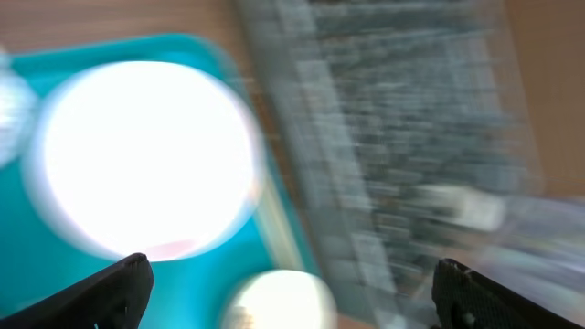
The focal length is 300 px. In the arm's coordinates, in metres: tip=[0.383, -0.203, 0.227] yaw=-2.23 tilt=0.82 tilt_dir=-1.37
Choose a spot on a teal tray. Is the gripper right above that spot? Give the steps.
Teal tray: pixel (43, 265)
Going straight down, the gripper lands at: (153, 224)
Gap right in the picture ≈ -0.080 m
Gap up in the picture ≈ -0.030 m
Picture right, in the arm's axes = (cos(yaw), sin(yaw)) = (cos(-2.23), sin(-2.23)) = (-0.612, -0.790)
Picture up, in the arm's axes = (-sin(yaw), cos(yaw)) = (0.790, -0.612)
Move = gap right × picture right + gap up × picture up = -0.080 × (-0.612, -0.790) + (-0.030) × (0.790, -0.612) = (0.025, 0.082) m
New position = tip + move = (0.383, -0.203) + (0.025, 0.082) = (0.408, -0.121) m
Length of the move = √(0.025² + 0.082²) = 0.086 m
Lined up (within 0.02 m)? 0.086 ≥ 0.02, so no
